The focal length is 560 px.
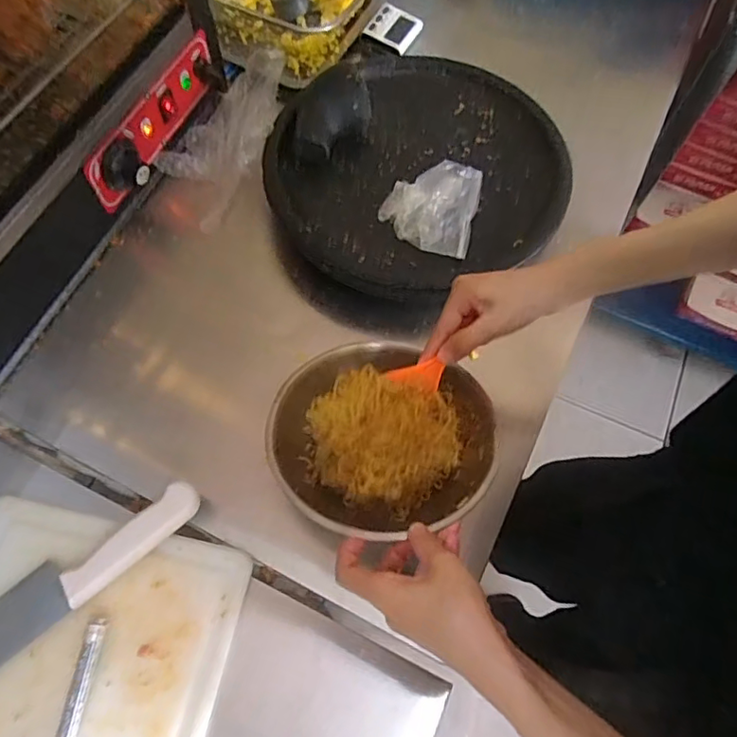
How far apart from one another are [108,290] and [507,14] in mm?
817

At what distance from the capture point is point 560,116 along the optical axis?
1.197 m

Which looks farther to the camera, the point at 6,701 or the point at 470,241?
the point at 470,241

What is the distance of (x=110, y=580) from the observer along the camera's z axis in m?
0.480

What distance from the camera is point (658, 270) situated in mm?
418

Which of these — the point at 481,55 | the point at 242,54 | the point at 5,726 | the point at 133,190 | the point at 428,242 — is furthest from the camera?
the point at 481,55

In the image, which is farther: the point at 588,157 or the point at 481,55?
the point at 588,157

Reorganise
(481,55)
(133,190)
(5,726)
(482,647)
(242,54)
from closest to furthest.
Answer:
(482,647) < (5,726) < (133,190) < (242,54) < (481,55)

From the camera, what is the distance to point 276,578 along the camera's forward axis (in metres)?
0.516

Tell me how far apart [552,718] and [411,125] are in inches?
24.26

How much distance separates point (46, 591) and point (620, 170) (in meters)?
1.337

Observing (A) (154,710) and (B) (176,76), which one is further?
(B) (176,76)

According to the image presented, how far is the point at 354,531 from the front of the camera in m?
0.421

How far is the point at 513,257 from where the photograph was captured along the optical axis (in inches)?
23.57

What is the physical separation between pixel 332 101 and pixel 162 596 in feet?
1.781

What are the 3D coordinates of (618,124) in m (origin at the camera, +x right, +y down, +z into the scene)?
(0.524, -0.513, 1.186)

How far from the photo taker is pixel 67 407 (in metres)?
0.615

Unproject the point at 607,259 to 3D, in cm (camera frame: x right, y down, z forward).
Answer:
(18.0, -8.2, 42.4)

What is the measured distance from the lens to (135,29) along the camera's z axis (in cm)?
61.7

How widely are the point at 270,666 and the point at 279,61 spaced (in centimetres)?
65.4

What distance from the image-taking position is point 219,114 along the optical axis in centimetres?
71.5

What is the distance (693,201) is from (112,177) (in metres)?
1.270

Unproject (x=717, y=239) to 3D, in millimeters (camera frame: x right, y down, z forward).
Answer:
(242, -90, 391)
